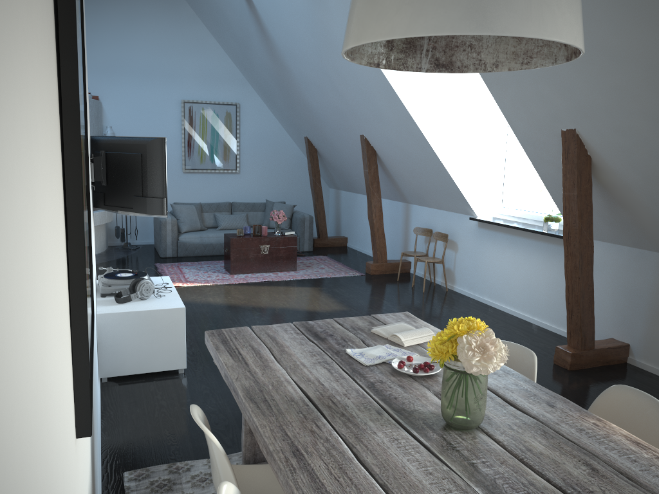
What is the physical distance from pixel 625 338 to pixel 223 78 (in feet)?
24.4

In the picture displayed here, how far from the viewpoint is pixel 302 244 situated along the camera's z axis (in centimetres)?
929

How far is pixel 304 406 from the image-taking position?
1994mm

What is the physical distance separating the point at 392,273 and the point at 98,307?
4561mm

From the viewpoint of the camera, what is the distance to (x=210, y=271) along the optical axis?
7.67 m

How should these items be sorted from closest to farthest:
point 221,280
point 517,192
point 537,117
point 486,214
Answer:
1. point 537,117
2. point 486,214
3. point 221,280
4. point 517,192

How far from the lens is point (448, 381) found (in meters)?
1.83

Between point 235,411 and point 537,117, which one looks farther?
point 537,117

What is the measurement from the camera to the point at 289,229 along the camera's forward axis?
30.9ft

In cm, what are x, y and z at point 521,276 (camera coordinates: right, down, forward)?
(198, 30, 588)

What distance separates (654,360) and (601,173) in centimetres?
155

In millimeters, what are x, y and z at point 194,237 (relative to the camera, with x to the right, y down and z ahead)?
(-2066, -152, 8702)

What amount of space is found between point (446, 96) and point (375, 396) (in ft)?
15.4

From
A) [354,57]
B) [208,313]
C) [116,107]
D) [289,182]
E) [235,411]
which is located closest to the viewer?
[354,57]

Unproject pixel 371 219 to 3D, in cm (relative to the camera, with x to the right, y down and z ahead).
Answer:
(56, -38, 772)

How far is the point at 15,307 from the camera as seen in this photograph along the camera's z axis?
40 centimetres

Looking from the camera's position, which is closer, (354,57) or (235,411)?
(354,57)

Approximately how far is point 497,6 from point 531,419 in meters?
1.33

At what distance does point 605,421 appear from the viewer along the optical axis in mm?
1939

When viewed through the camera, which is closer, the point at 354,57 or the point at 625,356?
the point at 354,57

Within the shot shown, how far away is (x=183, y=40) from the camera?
931 centimetres

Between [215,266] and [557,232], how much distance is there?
4597 mm

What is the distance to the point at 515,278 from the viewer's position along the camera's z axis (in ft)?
19.6
